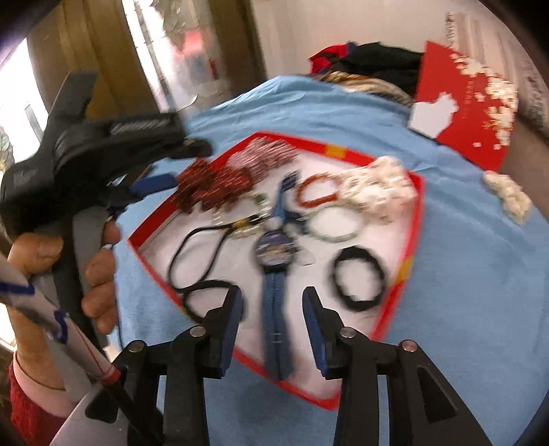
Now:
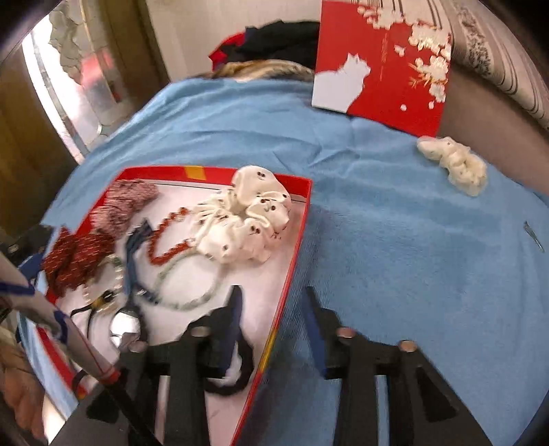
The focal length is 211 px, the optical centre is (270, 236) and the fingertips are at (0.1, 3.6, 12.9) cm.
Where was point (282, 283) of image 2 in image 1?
[402, 240]
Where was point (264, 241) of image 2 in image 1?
[396, 207]
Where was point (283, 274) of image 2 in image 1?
[402, 235]
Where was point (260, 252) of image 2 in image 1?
[392, 213]
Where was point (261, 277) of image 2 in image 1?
[388, 232]
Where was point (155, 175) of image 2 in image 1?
[295, 144]
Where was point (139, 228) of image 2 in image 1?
[293, 175]
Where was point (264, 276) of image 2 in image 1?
[390, 232]
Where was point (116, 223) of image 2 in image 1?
[261, 168]
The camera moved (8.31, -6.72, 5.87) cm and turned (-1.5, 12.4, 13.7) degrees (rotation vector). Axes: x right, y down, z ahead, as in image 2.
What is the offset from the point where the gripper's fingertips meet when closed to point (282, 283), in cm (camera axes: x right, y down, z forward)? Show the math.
Match in image 1: (402, 240)
Lens distortion: too large to triangulate
Depth by eye ≈ 15.7 cm
Right of the camera = (x − centre x) × depth / focal length = (282 − 270) × 15.7 / 211 = 0.9 cm
Down from the camera = (y − centre y) × depth / focal length = (283 − 236) × 15.7 / 211 = 3.5 cm
Offset = (right, down, depth) − fingertips = (0.9, 3.5, 15.7) − (0.1, 3.6, 12.9) = (0.8, -0.1, 2.8) cm
If I closed now, would that point be between the fingertips? no
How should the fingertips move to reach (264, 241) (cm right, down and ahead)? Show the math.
Match in image 1: (396, 207)
Lens distortion: too large to triangulate
Depth by eye ≈ 15.4 cm
Right of the camera = (x − centre x) × depth / focal length = (264 − 270) × 15.4 / 211 = -0.4 cm
Down from the camera = (y − centre y) × depth / focal length = (241 − 236) × 15.4 / 211 = 0.4 cm
Offset = (right, down, depth) − fingertips = (-0.4, 0.4, 15.4) − (0.1, 3.6, 12.9) = (-0.5, -3.2, 2.5) cm
If I closed now, would that point be between the fingertips? no
